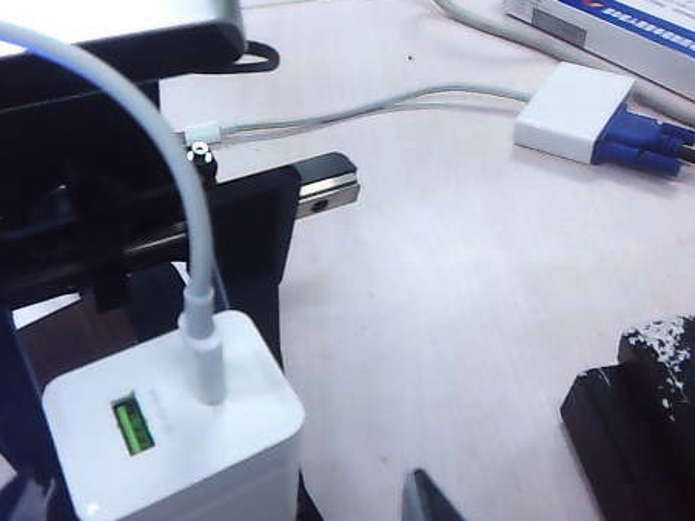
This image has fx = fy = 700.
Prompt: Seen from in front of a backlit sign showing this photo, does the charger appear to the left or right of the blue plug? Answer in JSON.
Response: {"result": "left"}

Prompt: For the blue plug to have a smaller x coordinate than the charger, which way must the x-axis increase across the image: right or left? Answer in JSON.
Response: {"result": "left"}

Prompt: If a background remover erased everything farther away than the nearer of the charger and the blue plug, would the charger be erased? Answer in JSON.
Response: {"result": "no"}

